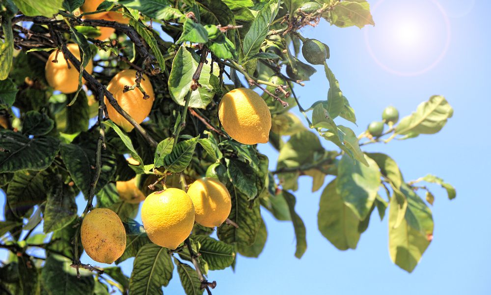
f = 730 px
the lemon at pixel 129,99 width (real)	66 mm
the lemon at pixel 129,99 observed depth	977 mm
